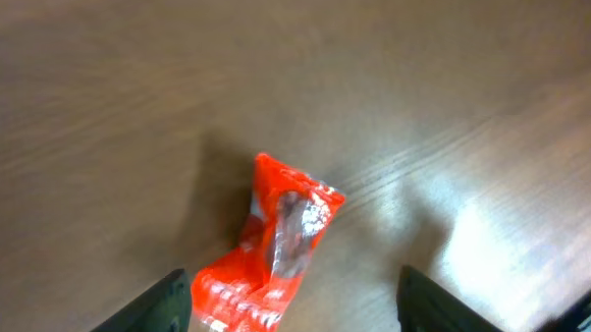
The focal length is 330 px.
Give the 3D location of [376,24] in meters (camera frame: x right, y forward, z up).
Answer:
(0.086, 0.354, 0.151)

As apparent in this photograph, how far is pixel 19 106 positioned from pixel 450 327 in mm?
322

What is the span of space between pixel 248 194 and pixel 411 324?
246mm

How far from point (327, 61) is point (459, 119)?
0.181 meters

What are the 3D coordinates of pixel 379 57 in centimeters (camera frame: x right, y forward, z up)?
(9.0, 35.7, 11.7)

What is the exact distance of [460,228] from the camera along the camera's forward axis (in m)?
0.406

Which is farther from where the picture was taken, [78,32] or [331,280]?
[331,280]

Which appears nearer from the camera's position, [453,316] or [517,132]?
[453,316]

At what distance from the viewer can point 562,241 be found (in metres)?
0.471

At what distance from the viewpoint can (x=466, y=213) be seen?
408 millimetres

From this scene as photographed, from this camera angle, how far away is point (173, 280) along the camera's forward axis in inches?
3.31

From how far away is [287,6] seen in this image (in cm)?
32.1

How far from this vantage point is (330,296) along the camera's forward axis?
0.353m

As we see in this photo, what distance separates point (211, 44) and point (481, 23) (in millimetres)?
325

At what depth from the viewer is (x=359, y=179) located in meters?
0.356

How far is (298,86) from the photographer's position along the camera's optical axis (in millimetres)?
329

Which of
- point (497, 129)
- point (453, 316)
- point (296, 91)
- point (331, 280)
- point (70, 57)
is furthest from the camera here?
point (497, 129)

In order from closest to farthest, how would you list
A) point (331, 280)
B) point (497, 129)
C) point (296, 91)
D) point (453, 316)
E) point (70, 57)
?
point (453, 316) → point (70, 57) → point (296, 91) → point (331, 280) → point (497, 129)

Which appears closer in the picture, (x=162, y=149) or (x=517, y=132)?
(x=162, y=149)

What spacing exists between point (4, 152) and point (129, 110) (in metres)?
0.096

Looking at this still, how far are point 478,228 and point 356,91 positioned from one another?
9.46 inches

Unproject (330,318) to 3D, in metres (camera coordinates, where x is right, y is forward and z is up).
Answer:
(0.038, 0.354, -0.164)

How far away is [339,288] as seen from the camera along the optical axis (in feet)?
1.168
